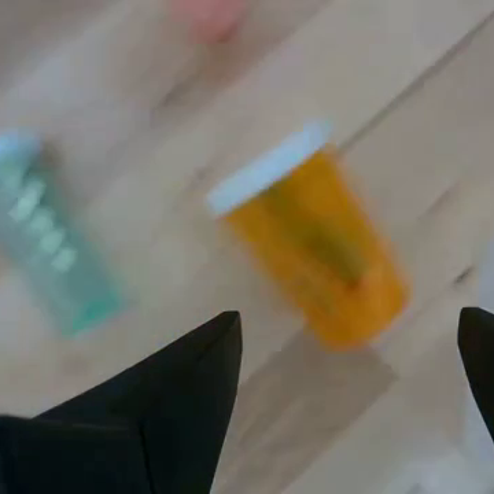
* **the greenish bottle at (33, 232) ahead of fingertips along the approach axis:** 5 cm
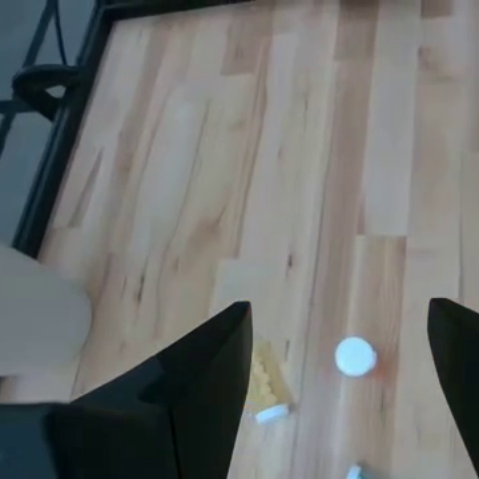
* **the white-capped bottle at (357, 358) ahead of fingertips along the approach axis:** 15 cm
